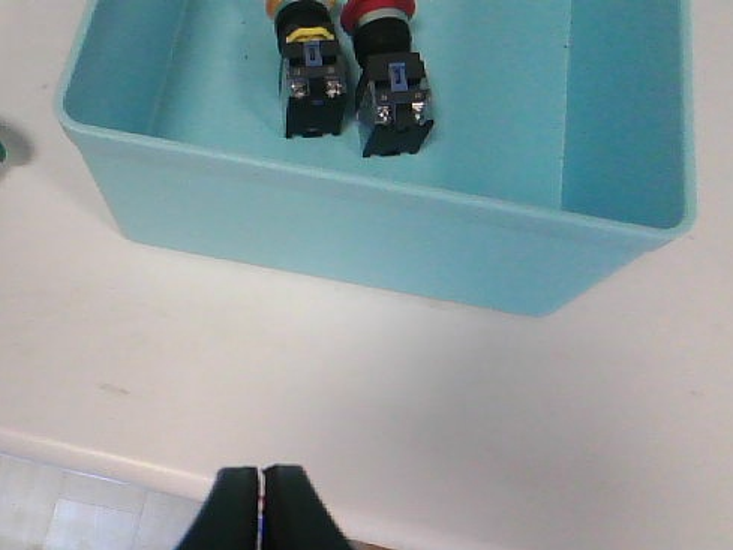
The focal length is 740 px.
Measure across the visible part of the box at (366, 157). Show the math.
Physical span ≈ 23.7 cm
Endpoints: (84, 157), (691, 157)
Span in pixels = 691 − 84 = 607 px
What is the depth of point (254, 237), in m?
0.35
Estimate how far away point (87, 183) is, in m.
0.40
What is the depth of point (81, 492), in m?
1.15
